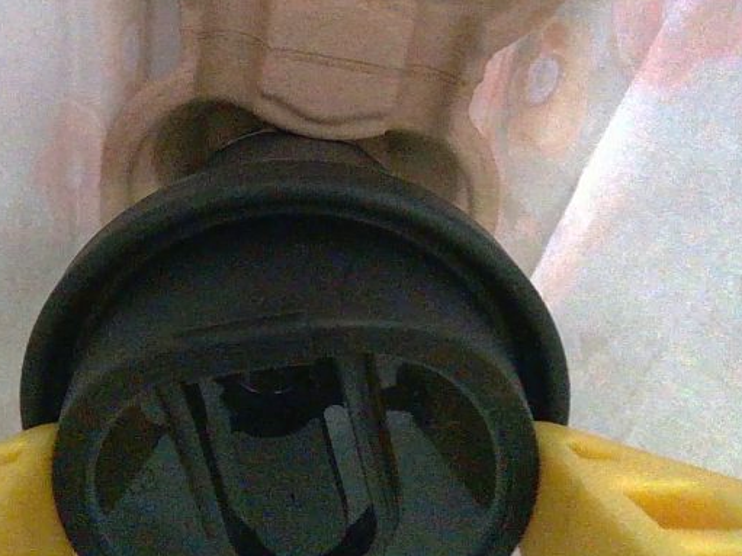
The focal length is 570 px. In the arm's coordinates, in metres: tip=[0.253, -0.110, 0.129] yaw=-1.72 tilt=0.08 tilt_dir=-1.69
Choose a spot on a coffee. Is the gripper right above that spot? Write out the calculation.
Coffee: pixel (294, 376)
Spot straight below the gripper: (296, 455)
Offset right in the image: about 0.000 m
Offset up in the image: about 0.022 m
Image right, in the arm's axes = (cos(yaw), sin(yaw)) = (cos(-1.72), sin(-1.72)) = (-0.149, -0.989)
Image up, in the arm's axes = (-sin(yaw), cos(yaw)) = (0.989, -0.149)
Move = offset right * image right + offset up * image up = 0.000 * (-0.149, -0.989) + 0.022 * (0.989, -0.149) = (0.022, -0.003) m
Target = tip + move = (0.253, -0.110) + (0.022, -0.003) = (0.275, -0.113) m
Length of the move = sqrt(0.022^2 + (-0.003)^2) = 0.022 m
Lined up (within 0.02 m)? 0.022 >= 0.02, so no
